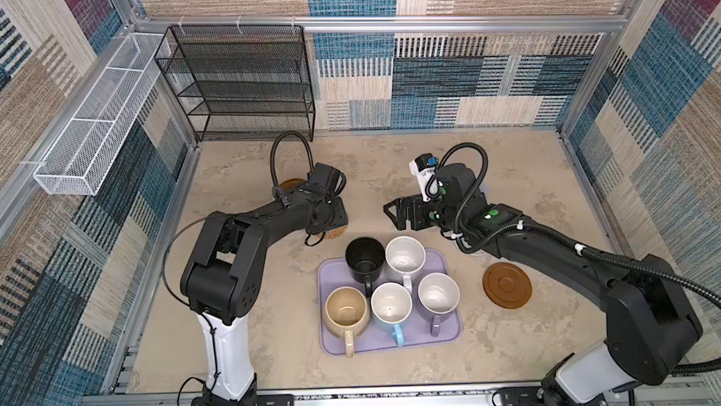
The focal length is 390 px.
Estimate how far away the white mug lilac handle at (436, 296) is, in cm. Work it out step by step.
Actual size ≈ 10.6 cm
Edges: (423, 318), (449, 275)
Size in the image = √((449 - 423)² + (318 - 275)²) = 50 px
Distance = focal length × actual size / size in the image = 390 × 10.6 / 50 = 82.7 cm
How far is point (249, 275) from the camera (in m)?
0.521
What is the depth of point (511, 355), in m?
0.817
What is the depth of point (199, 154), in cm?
120.4
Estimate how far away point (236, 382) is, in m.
0.622
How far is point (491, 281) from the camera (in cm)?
91.4
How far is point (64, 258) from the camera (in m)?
0.739
